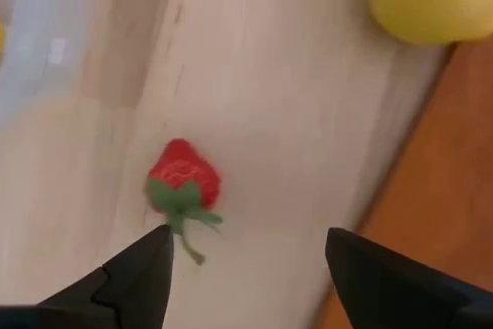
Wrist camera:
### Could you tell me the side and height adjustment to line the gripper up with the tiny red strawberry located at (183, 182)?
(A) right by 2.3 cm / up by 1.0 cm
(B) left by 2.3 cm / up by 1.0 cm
(B)

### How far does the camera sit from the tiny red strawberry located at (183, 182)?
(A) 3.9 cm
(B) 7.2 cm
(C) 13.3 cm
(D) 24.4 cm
(C)

